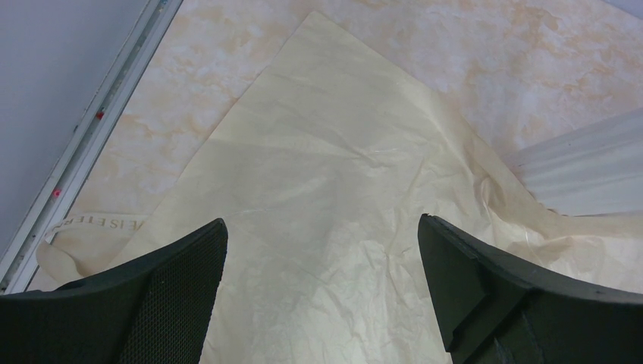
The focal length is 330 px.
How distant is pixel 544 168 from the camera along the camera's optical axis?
316mm

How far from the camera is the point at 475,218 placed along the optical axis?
1.279 feet

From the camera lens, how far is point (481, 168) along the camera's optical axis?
386 mm

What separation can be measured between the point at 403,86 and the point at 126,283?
0.388 m

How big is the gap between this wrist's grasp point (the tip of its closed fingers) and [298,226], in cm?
20.5

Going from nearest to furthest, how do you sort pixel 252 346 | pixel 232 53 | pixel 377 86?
1. pixel 252 346
2. pixel 232 53
3. pixel 377 86

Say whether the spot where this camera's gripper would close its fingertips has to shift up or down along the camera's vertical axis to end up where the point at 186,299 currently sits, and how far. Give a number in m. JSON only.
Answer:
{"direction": "down", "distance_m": 0.017}

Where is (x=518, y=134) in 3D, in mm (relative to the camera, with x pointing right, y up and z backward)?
(252, 62, -427)

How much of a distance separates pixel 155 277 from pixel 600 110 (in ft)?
1.930

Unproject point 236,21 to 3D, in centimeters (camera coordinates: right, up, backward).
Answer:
(-10.7, 18.9, -38.4)

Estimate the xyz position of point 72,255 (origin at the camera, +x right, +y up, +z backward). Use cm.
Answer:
(-24.2, -6.9, -30.7)

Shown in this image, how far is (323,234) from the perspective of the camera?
35.3cm

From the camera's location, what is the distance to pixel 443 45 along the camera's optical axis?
1.419 feet

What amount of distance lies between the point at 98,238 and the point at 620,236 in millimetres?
559

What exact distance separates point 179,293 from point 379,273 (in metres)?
0.283

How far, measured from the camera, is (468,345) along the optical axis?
0.325 feet

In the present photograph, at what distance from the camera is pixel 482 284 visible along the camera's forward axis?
90 millimetres

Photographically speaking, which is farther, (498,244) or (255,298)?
(498,244)

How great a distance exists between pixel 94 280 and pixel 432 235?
11.3 cm

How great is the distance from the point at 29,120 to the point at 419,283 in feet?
1.401

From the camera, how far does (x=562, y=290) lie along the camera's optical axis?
0.218 feet

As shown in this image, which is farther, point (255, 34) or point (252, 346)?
point (255, 34)

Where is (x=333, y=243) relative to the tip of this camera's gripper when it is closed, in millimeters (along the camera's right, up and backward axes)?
(7, -46, -203)

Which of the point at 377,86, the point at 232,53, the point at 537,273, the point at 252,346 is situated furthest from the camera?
the point at 377,86

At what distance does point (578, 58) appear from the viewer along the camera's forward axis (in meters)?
0.472

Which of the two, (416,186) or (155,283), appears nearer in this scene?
(155,283)

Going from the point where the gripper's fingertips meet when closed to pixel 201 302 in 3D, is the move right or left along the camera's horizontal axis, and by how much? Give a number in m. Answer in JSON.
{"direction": "left", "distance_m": 0.045}
